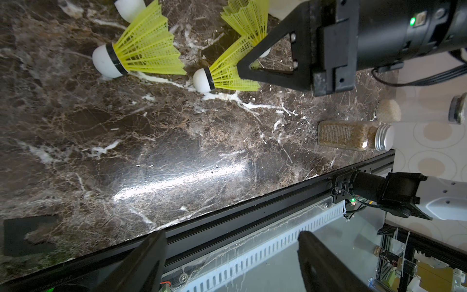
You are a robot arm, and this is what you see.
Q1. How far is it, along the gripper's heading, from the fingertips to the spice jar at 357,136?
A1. The spice jar at 357,136 is 20.8 cm ahead.

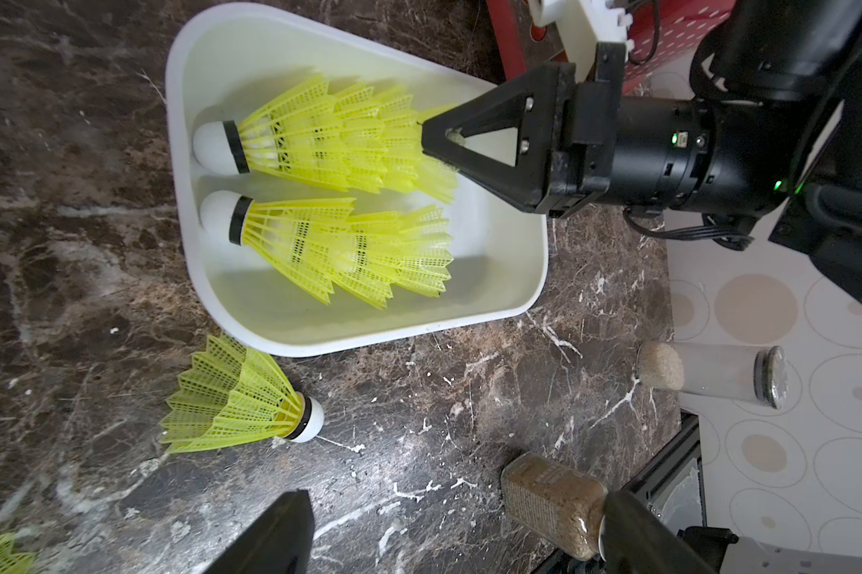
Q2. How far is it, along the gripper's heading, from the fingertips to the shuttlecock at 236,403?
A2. The shuttlecock at 236,403 is 7.2 cm ahead.

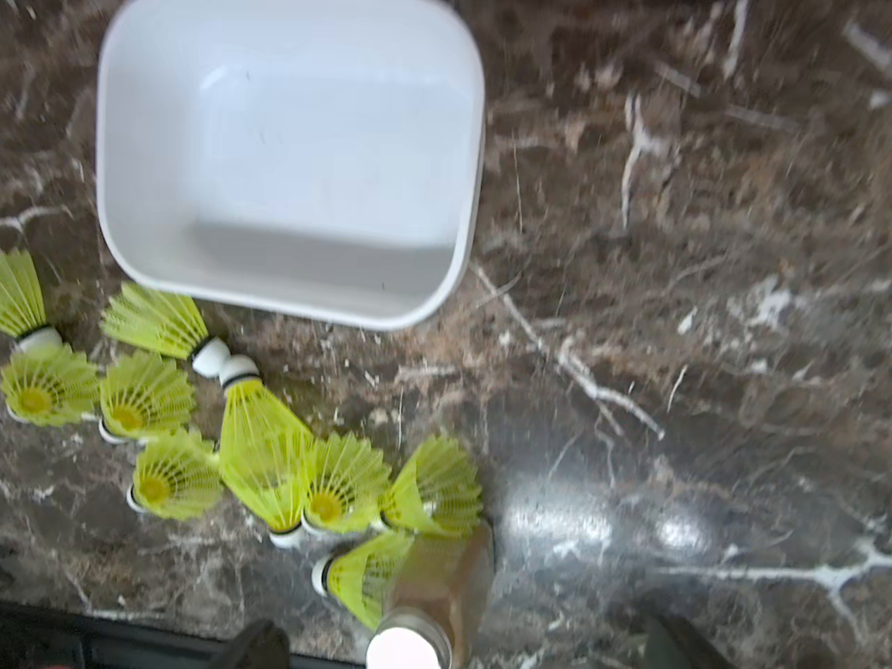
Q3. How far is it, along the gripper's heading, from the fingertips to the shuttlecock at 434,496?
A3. The shuttlecock at 434,496 is 17.8 cm ahead.

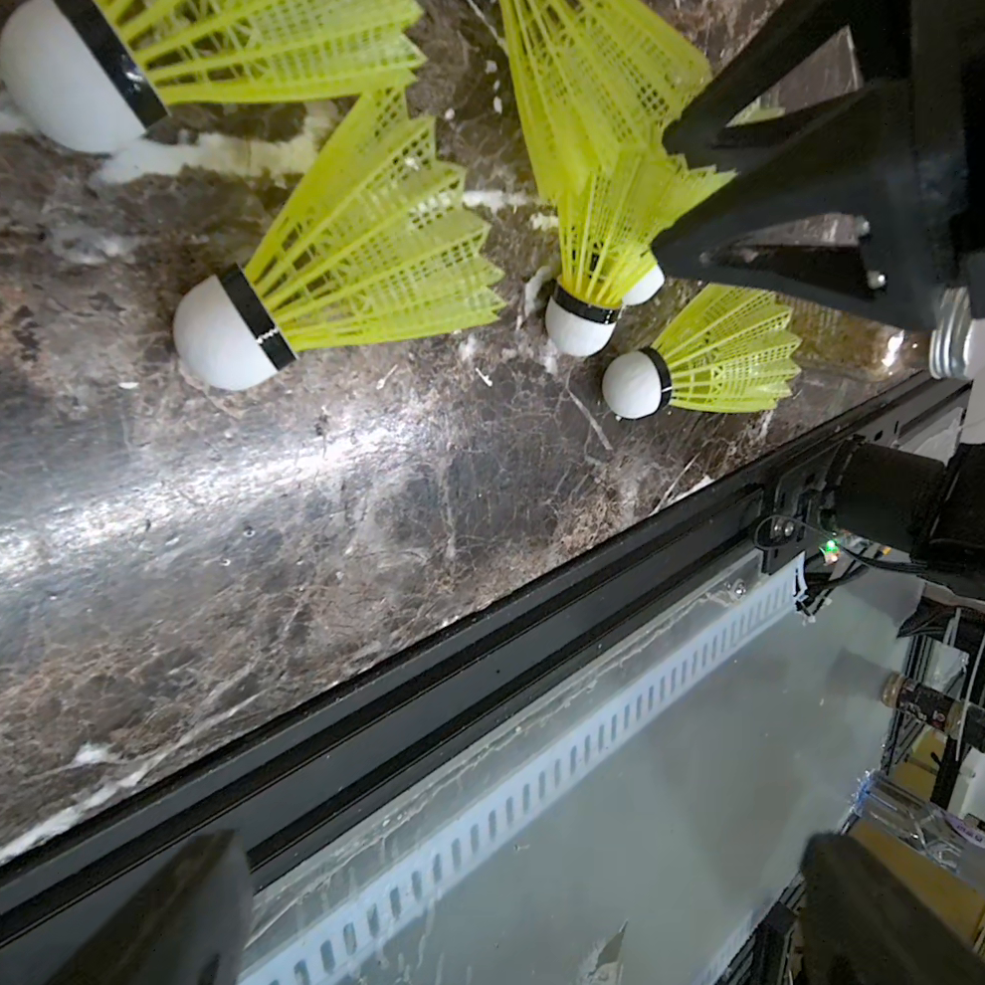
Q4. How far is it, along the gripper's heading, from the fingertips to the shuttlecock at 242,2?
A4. The shuttlecock at 242,2 is 9.4 cm ahead.

